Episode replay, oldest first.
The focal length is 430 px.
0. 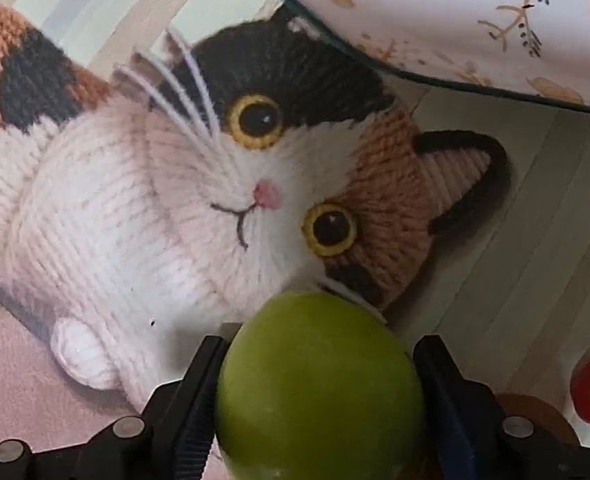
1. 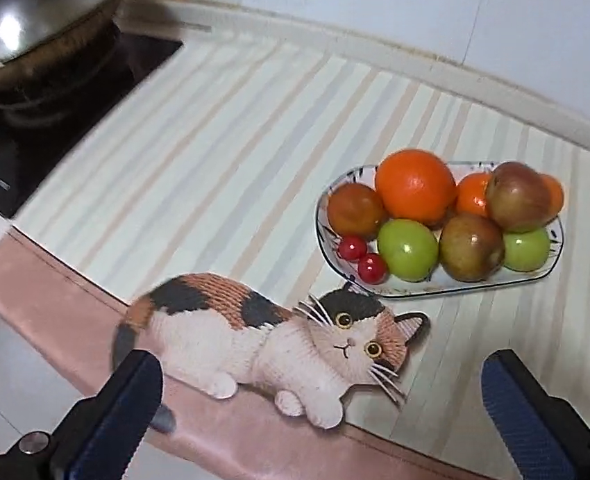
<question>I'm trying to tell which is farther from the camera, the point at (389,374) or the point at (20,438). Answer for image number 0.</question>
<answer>the point at (20,438)</answer>
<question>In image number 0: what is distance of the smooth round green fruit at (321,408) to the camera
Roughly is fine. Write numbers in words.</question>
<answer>eight centimetres</answer>
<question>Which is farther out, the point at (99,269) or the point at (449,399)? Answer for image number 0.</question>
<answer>the point at (99,269)</answer>
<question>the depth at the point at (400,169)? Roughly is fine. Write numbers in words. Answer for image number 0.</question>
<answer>twelve centimetres</answer>
